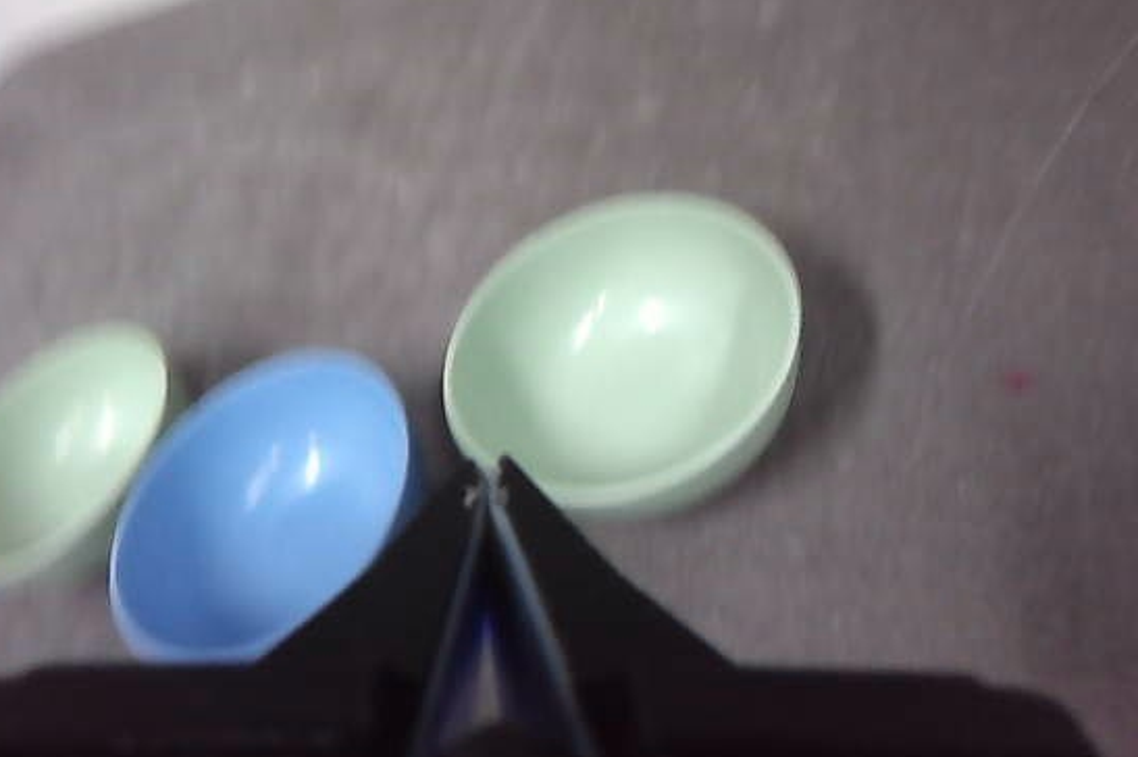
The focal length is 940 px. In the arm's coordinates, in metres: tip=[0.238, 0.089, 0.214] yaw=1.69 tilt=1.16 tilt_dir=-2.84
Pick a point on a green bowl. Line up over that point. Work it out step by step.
Green bowl: pixel (627, 346)
Going straight down, the gripper lands: below the image
Offset right in the image ≈ -0.016 m
Offset up in the image ≈ 0.188 m
Image right, in the arm's axes = (cos(yaw), sin(yaw)) = (cos(1.69), sin(1.69)) = (-0.119, 0.993)
Image up, in the arm's axes = (-sin(yaw), cos(yaw)) = (-0.993, -0.119)
Move = offset right × image right + offset up × image up = -0.016 × (-0.119, 0.993) + 0.188 × (-0.993, -0.119) = (-0.185, -0.038) m
Goal = tip + move = (0.238, 0.089) + (-0.185, -0.038) = (0.053, 0.051) m
Distance to move = √((-0.185)² + (-0.038)²) = 0.189 m
Lined up to begin with (within 0.02 m)? 0.189 ≥ 0.02, so no
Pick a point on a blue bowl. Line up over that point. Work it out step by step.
Blue bowl: pixel (279, 483)
Going straight down, the gripper lands: below the image
Offset right in the image ≈ -0.186 m
Offset up in the image ≈ 0.163 m
Image right, in the arm's axes = (cos(yaw), sin(yaw)) = (cos(1.69), sin(1.69)) = (-0.119, 0.993)
Image up, in the arm's axes = (-sin(yaw), cos(yaw)) = (-0.993, -0.119)
Move = offset right × image right + offset up × image up = -0.186 × (-0.119, 0.993) + 0.163 × (-0.993, -0.119) = (-0.140, -0.204) m
Goal = tip + move = (0.238, 0.089) + (-0.140, -0.204) = (0.098, -0.115) m
Distance to move = √((-0.140)² + (-0.204)²) = 0.247 m
Lined up to begin with (within 0.02 m)? 0.247 ≥ 0.02, so no
